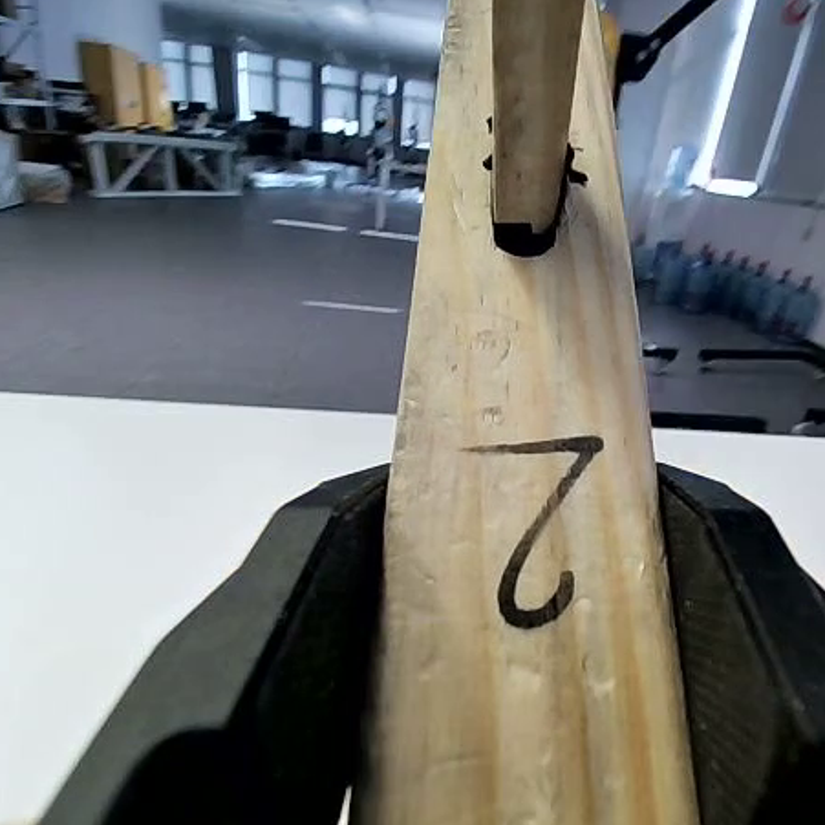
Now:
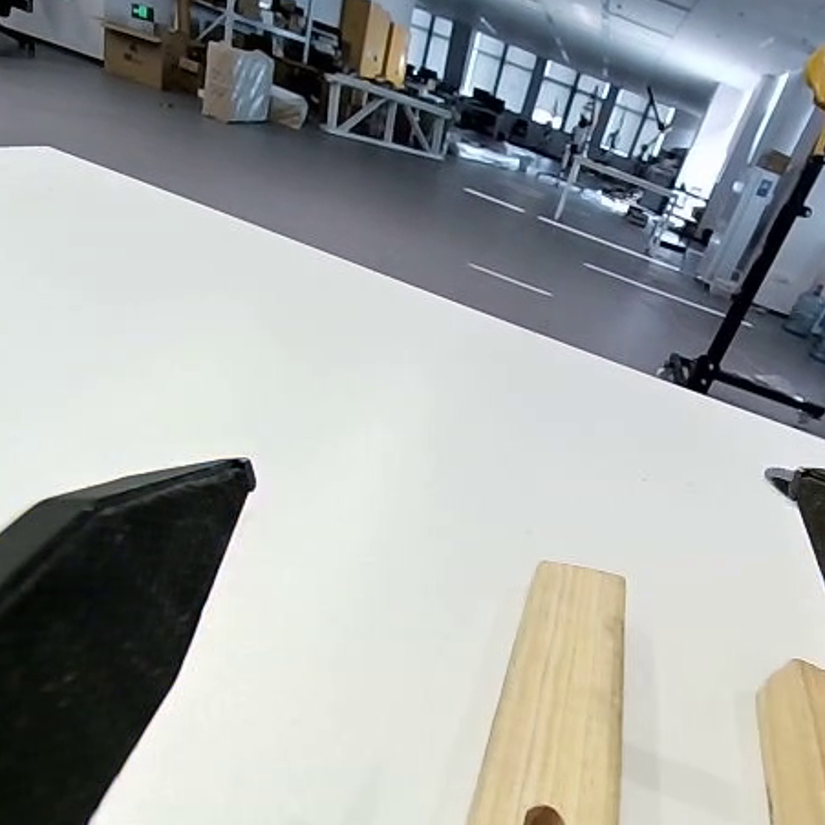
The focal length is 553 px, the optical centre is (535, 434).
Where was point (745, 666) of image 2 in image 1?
hidden
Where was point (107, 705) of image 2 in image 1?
on the gripper
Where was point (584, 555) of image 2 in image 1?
hidden
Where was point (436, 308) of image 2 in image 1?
[277, 425]
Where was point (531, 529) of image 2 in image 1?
hidden
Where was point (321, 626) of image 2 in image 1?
out of view
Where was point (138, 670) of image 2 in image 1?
on the gripper
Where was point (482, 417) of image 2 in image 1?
hidden
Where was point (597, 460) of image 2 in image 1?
hidden
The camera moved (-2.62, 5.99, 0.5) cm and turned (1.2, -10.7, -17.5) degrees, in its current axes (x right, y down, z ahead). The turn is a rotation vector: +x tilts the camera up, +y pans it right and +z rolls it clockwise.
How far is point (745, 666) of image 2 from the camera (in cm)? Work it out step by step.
Same point in image 1: hidden, so can't triangulate
Estimated depth ≈ 23.0 cm
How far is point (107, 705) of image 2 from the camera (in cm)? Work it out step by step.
Same point in image 1: it moves with the camera, so can't triangulate
Estimated depth ≈ 6.5 cm
